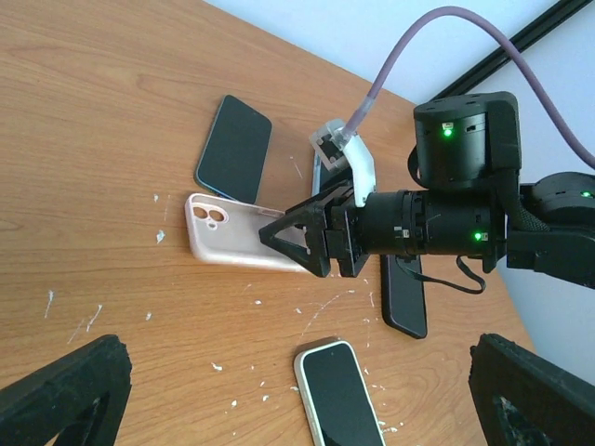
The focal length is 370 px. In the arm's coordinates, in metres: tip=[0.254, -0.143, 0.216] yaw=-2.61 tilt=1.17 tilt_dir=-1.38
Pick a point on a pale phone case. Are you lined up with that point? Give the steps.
Pale phone case: pixel (224, 225)
Spot straight below the gripper: (100, 430)
Gap right in the image ≈ 0.058 m
Gap up in the image ≈ 0.175 m
Image right, in the arm's axes = (cos(yaw), sin(yaw)) = (cos(-2.61), sin(-2.61)) = (-0.862, -0.507)
Image up, in the arm's axes = (-sin(yaw), cos(yaw)) = (0.507, -0.862)
Move = gap right * image right + gap up * image up = 0.058 * (-0.862, -0.507) + 0.175 * (0.507, -0.862) = (0.039, -0.180) m
New position = tip + move = (0.254, -0.143) + (0.039, -0.180) = (0.293, -0.323) m
Distance to move = sqrt(0.039^2 + (-0.180)^2) = 0.184 m
Lined up (within 0.02 m)? 0.184 >= 0.02, so no
